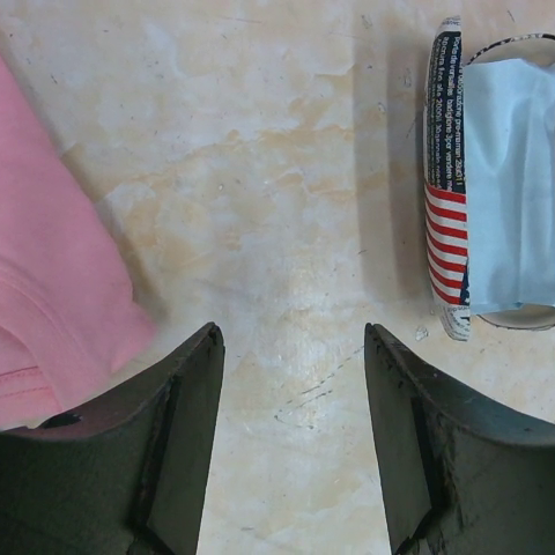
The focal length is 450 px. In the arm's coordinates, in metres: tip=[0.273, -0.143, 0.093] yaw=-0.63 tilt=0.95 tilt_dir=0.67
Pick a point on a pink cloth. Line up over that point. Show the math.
Pink cloth: pixel (29, 318)
Spot straight below the gripper: (240, 321)
Offset right in the picture ≈ -0.090 m
Offset up in the picture ≈ 0.004 m
Picture right, in the arm's axes = (cos(yaw), sin(yaw)) = (cos(-0.63), sin(-0.63)) = (0.808, -0.589)
Picture up, in the arm's axes = (-sin(yaw), cos(yaw)) = (0.589, 0.808)
Move = offset right · picture right + offset up · picture up = -0.090 · (0.808, -0.589) + 0.004 · (0.589, 0.808) = (-0.070, 0.056) m
Goal = tip + move = (0.273, -0.143) + (-0.070, 0.056) = (0.203, -0.087) m
Length of the move = √((-0.070)² + 0.056²) = 0.090 m
Lined up before moving (within 0.02 m)? 0.090 ≥ 0.02, so no
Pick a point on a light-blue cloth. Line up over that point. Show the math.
Light-blue cloth: pixel (512, 95)
Spot straight below the gripper: (240, 321)
Offset right in the picture ≈ 0.141 m
Offset up in the picture ≈ 0.119 m
Picture right, in the arm's axes = (cos(yaw), sin(yaw)) = (cos(-0.63), sin(-0.63)) = (0.808, -0.589)
Picture up, in the arm's axes = (-sin(yaw), cos(yaw)) = (0.589, 0.808)
Move = offset right · picture right + offset up · picture up = 0.141 · (0.808, -0.589) + 0.119 · (0.589, 0.808) = (0.184, 0.013) m
Goal = tip + move = (0.273, -0.143) + (0.184, 0.013) = (0.457, -0.130) m
Length of the move = √(0.184² + 0.013²) = 0.184 m
Lined up before moving (within 0.02 m)? 0.184 ≥ 0.02, so no
